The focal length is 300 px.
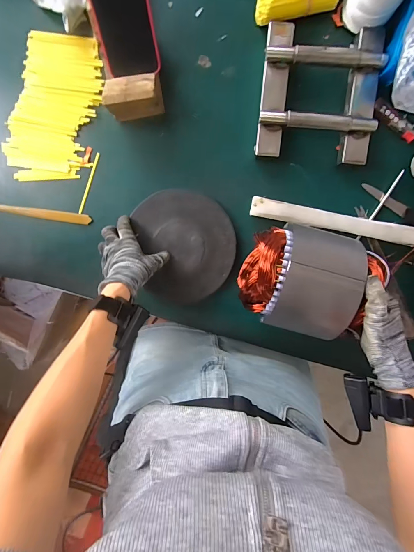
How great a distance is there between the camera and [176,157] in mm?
518

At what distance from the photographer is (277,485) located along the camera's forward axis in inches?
8.53

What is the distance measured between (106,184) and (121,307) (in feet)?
0.815

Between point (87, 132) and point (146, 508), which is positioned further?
point (87, 132)

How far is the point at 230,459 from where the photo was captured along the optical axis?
0.915ft

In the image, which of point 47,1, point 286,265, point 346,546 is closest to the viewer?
point 346,546

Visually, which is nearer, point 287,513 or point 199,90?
point 287,513

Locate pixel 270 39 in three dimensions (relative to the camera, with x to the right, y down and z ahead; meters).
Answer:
(0.098, -0.363, 0.456)

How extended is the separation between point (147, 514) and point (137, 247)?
35.3 cm

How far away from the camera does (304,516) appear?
0.649 feet

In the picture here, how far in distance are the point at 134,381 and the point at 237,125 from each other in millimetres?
463

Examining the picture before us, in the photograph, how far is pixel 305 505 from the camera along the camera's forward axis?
0.672 feet

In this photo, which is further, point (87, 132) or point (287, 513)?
point (87, 132)

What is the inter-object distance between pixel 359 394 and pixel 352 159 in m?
0.353

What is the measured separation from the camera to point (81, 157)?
51.4cm

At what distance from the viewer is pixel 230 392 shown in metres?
0.393

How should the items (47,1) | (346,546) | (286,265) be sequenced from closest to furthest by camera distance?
(346,546), (286,265), (47,1)

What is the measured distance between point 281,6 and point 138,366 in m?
0.614

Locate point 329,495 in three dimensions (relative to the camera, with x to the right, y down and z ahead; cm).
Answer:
(8.9, 16.0, 21.7)

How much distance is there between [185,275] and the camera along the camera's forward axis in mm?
522

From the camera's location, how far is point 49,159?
0.514 metres

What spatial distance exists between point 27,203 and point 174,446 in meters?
0.480

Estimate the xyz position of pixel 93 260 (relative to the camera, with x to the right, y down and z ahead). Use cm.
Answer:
(-20.7, -2.8, 53.9)
